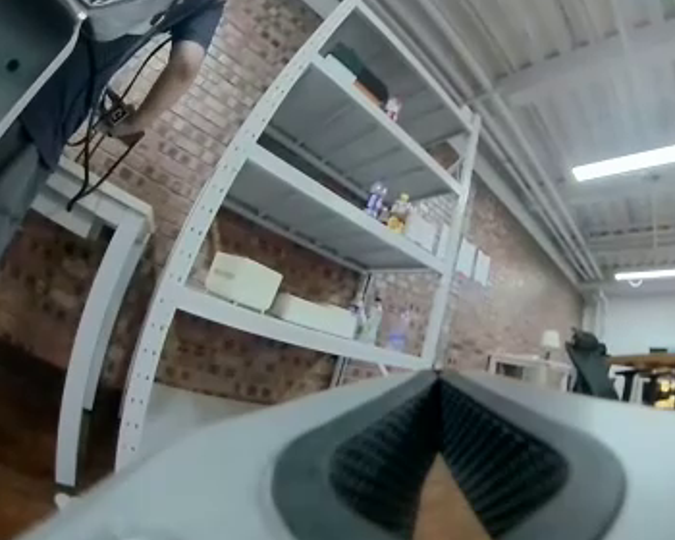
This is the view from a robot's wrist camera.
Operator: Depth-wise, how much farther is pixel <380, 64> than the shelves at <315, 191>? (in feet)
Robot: 1.1
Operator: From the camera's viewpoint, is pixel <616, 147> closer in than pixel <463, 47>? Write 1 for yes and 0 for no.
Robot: 0
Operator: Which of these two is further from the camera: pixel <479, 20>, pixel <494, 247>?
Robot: pixel <494, 247>
